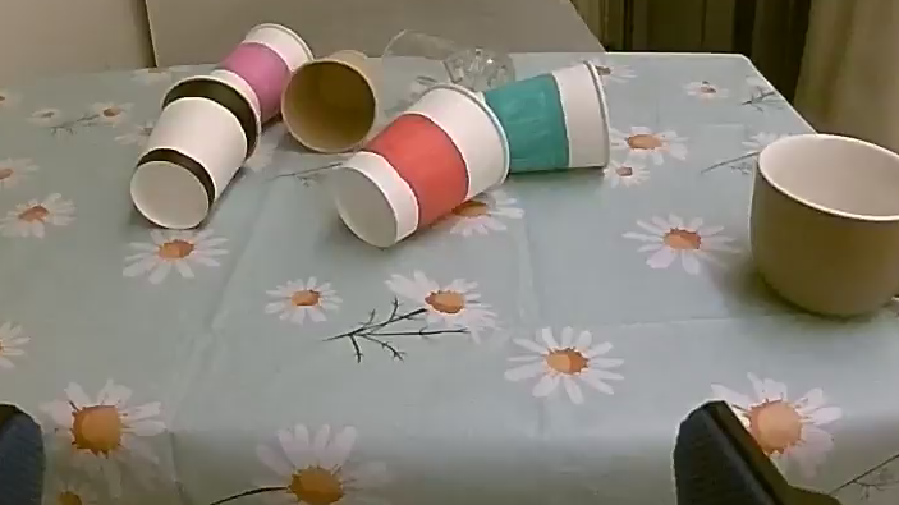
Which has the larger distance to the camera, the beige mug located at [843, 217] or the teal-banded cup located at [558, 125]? teal-banded cup
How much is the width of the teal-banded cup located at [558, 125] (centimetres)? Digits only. 6.7
